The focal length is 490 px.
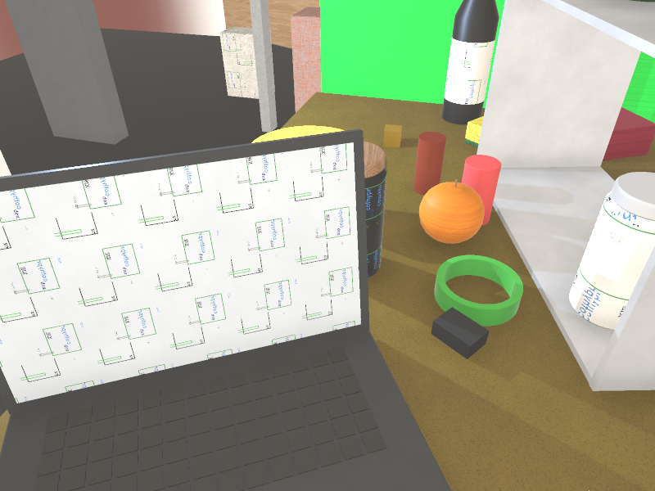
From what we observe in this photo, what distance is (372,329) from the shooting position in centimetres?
51.0

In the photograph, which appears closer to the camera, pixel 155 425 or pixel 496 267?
pixel 155 425

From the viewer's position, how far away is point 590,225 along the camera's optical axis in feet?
2.121

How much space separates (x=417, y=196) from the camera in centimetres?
72.7

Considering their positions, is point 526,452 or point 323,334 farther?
point 323,334

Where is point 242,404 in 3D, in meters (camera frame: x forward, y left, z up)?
(0.424, 0.073, -0.138)

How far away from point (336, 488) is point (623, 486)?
220mm

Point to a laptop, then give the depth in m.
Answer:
(199, 327), 0.437 m

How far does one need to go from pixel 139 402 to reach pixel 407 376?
0.793 feet

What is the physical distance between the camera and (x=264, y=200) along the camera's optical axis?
15.98 inches

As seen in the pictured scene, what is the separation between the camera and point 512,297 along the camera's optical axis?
51.2 cm

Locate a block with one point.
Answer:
(459, 332)

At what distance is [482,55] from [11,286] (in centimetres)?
80.4

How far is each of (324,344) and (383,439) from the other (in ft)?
0.372

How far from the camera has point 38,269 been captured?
37.7cm

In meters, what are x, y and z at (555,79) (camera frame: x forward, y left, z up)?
(0.699, -0.326, 0.237)

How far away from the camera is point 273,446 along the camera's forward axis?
39.1 centimetres

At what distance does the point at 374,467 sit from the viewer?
0.376 m
